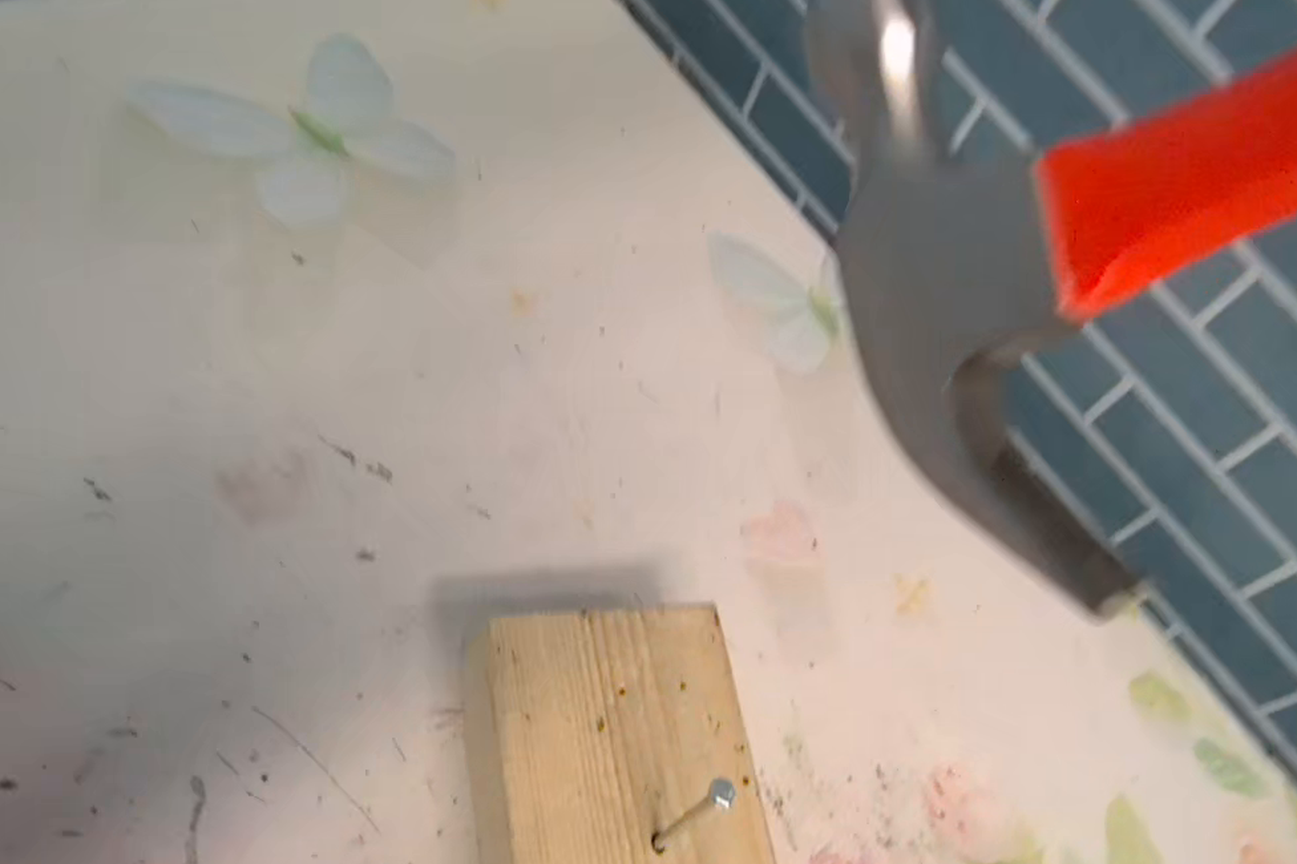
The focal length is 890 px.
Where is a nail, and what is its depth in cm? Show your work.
Pixel: (722, 791)
Endpoints: (655, 851), (732, 784)
Apparent size = sqrt((732 - 655)^2 + (851 - 784)^2) = 102 px
Real size ≈ 2.9 cm
Depth = focal length * real size / apparent size = 890 * 2.9 / 102 = 25.3 cm
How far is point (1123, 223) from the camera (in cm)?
12.5
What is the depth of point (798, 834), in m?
0.326
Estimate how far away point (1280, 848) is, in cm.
43.3
